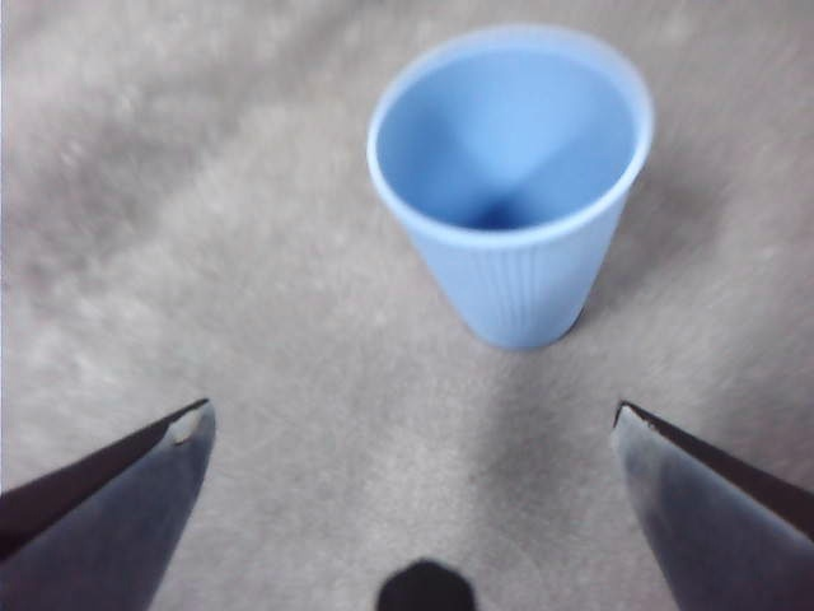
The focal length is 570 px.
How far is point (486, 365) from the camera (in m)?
0.248
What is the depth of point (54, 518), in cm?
8.0
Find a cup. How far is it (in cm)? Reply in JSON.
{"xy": [510, 178], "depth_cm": 22.6}
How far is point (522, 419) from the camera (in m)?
0.234
